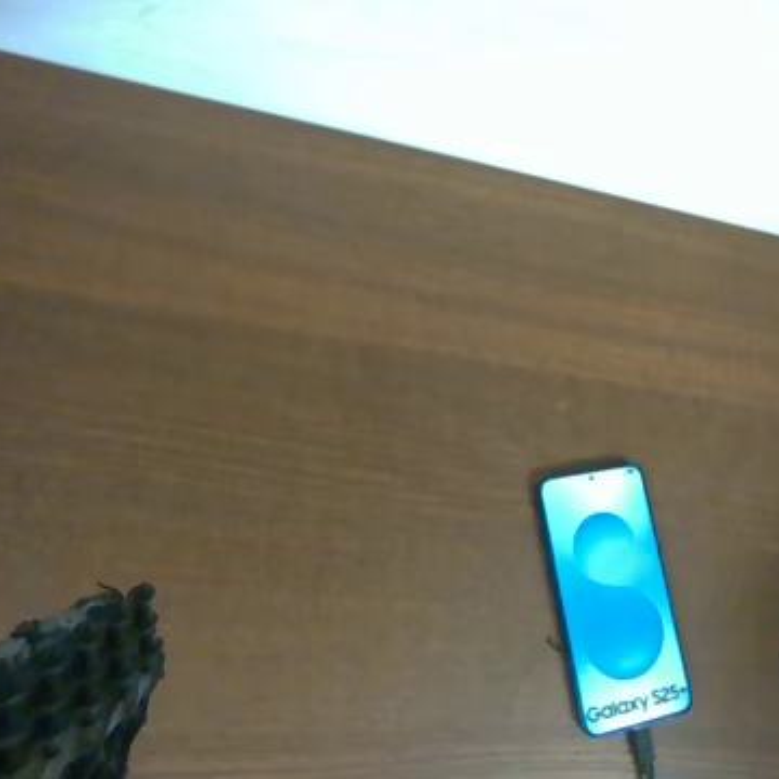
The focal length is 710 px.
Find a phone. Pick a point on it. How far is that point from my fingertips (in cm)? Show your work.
Where the fingertips would meet: pixel (479, 639), depth ≈ 9.5 cm
Phone: pixel (630, 689), depth ≈ 43.3 cm
Ahead = object depth - fingertip depth = 43.3 - 9.5 = 33.8 cm
Right of the fingertips ≈ 9.0 cm
Down from the fingertips ≈ 15.1 cm
Total distance = √(ahead² + right² + down²) = √(33.8² + 9.0² + 15.1²) = 38.1 cm
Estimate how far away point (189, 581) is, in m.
0.387
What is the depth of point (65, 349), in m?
0.400
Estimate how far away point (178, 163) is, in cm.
44.6
